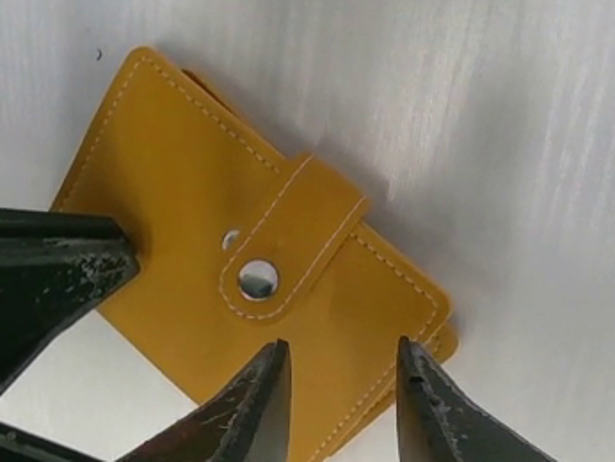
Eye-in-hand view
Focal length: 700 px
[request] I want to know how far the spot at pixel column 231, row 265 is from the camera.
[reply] 0.180 meters
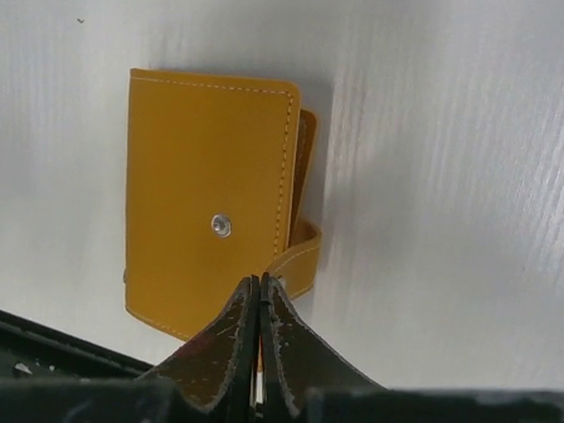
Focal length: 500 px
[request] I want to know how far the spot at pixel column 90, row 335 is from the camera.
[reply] 0.251 meters
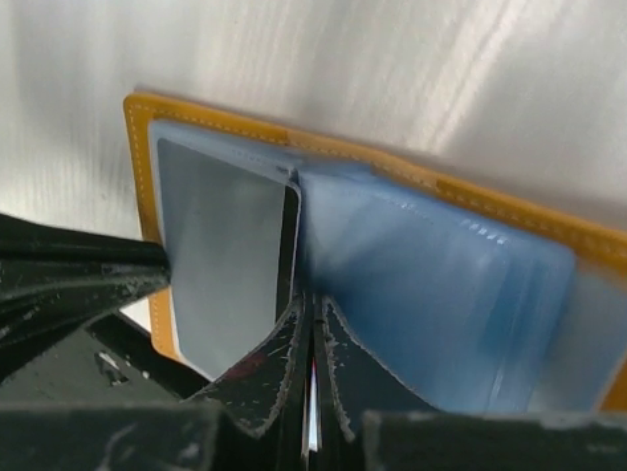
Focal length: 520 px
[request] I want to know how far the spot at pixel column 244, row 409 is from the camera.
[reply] 0.072 meters
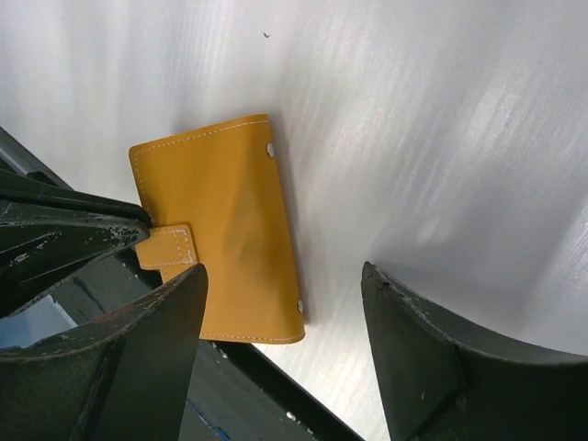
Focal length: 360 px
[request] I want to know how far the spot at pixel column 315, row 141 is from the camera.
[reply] 0.151 meters
